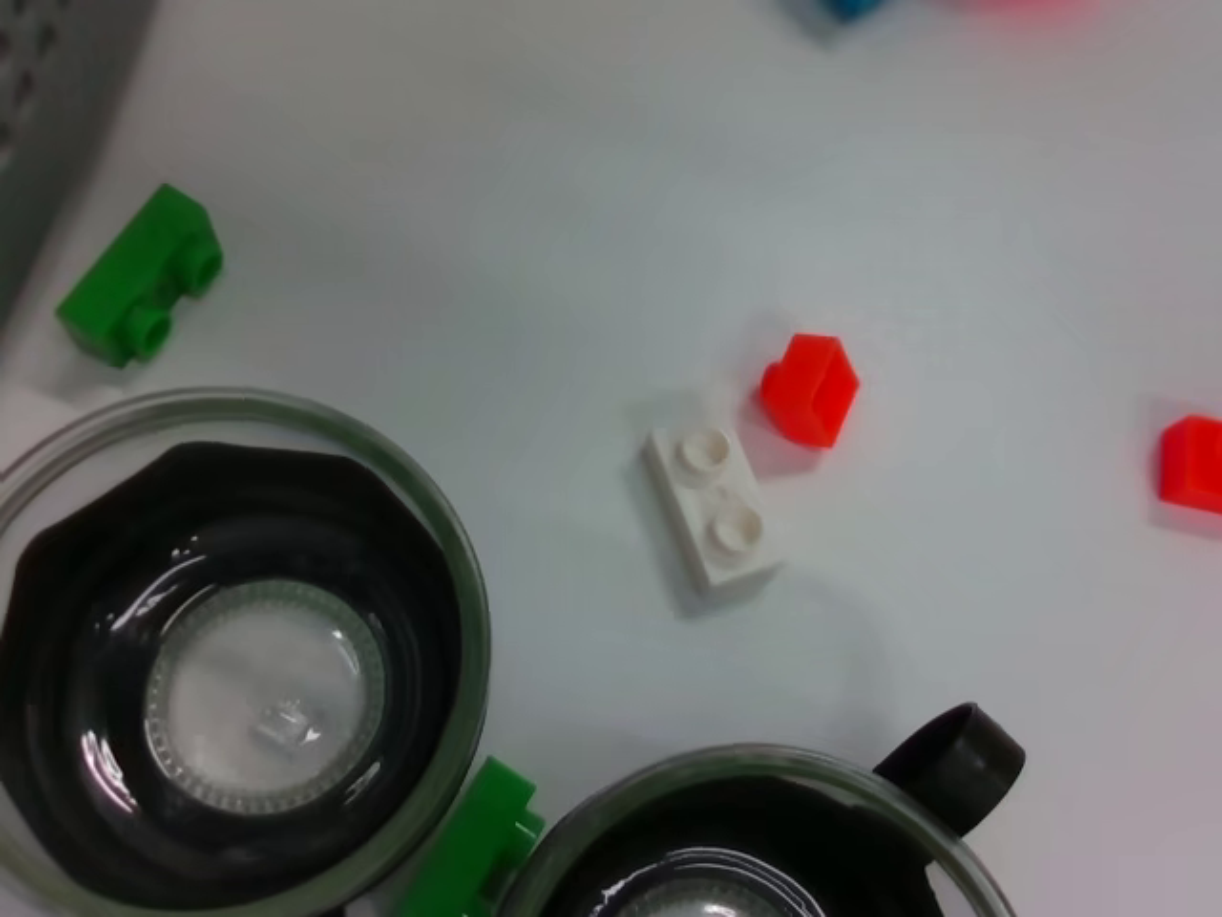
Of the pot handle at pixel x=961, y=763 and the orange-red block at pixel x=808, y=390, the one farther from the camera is the orange-red block.
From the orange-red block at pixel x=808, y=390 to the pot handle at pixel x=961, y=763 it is 73 millimeters.
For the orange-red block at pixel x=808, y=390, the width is 18 millimeters.
